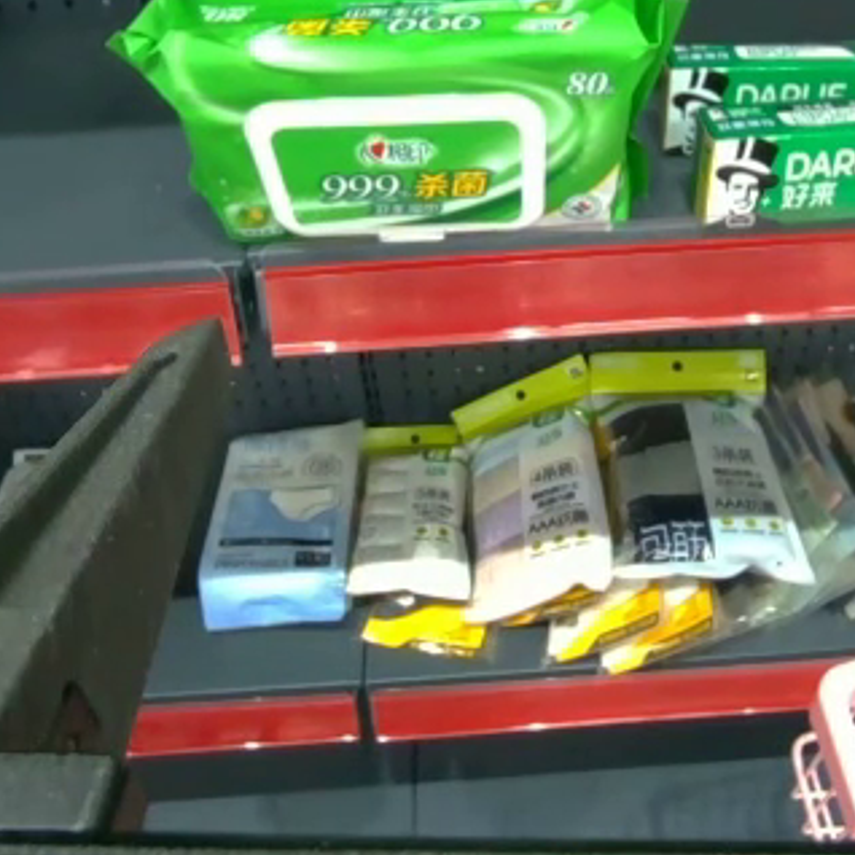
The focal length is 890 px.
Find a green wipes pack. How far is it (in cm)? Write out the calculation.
Position in the image: (404, 95)
Endpoints: (180, 118), (653, 87)
Span in pixels = sqrt((653 - 180)**2 + (118 - 87)**2) = 474 px
Physical span ~ 18.0 cm
Distance = focal length * physical span / span in pixels = 890 * 18.0 / 474 = 33.8 cm
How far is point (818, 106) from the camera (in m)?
0.396
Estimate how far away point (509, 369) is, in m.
0.821
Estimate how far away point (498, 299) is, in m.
0.400
